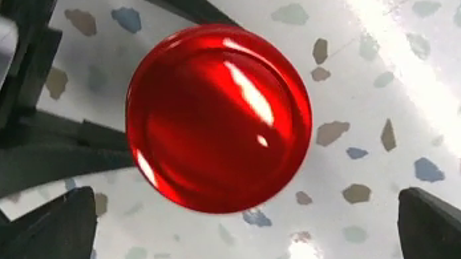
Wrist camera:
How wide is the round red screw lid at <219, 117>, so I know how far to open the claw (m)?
0.063
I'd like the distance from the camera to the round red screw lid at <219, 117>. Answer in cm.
17.2
